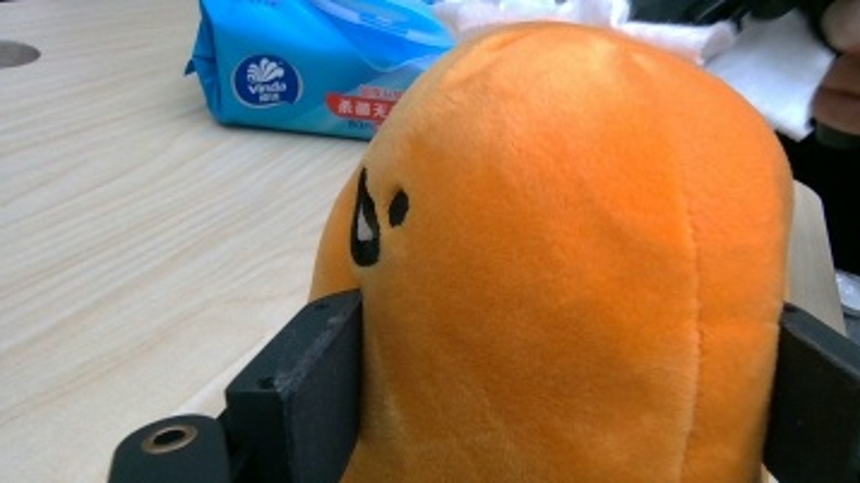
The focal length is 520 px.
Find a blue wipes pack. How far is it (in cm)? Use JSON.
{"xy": [306, 66], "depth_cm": 27.8}
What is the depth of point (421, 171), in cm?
7.4
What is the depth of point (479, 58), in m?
0.07
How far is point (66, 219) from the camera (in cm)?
21.7
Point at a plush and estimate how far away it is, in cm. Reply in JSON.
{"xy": [558, 224], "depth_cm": 6.5}
